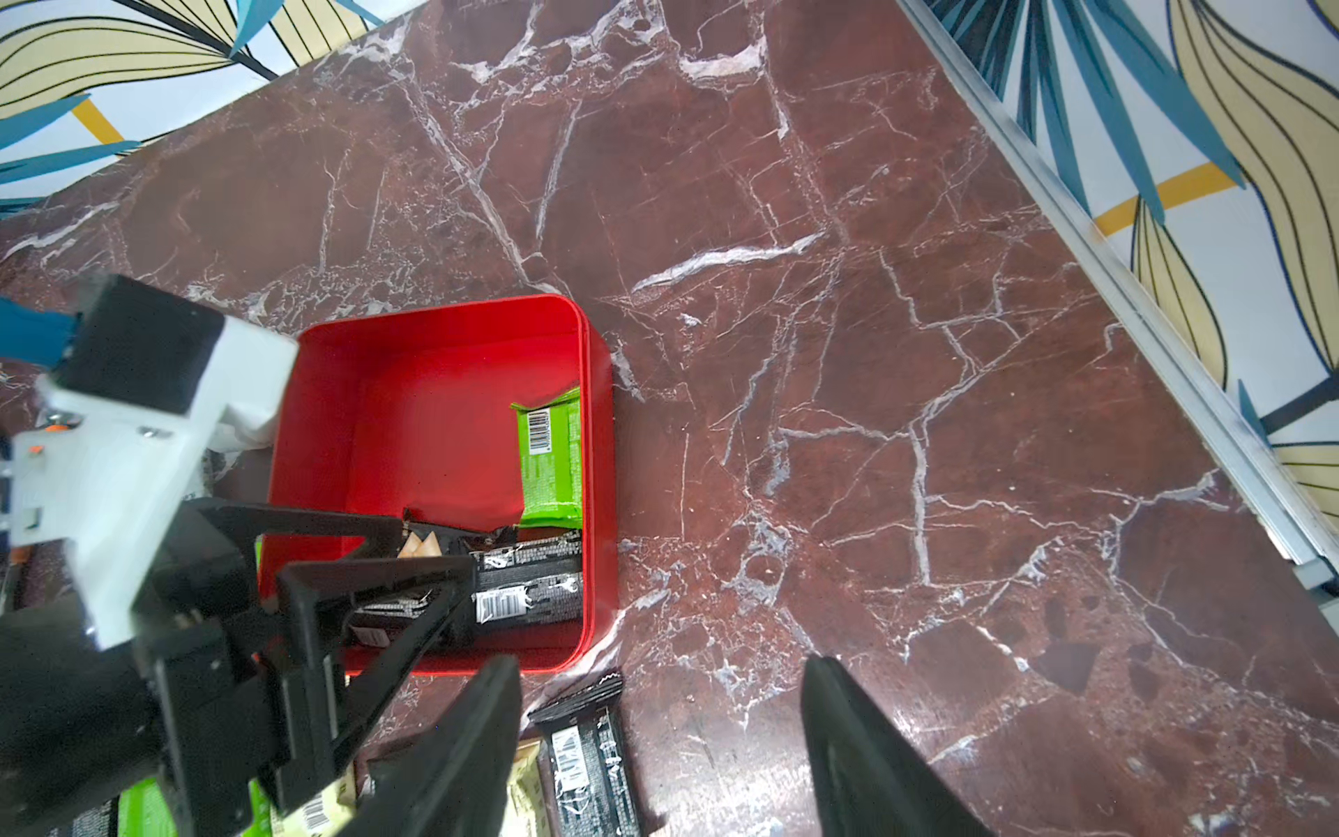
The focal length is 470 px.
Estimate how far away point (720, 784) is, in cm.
25.3
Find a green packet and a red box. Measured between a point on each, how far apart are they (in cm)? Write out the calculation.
Green packet: at (546, 425), depth ≈ 29.2 cm
Red box: at (397, 420), depth ≈ 32.6 cm
Gap across the image ≈ 11.1 cm
Depth gap = 32.6 - 29.2 = 3.4 cm
Distance = sqrt(gap across the image^2 + depth gap^2) = sqrt(11.1^2 + 3.4^2) = 11.6 cm
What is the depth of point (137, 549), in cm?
13.2
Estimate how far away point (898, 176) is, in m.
0.313
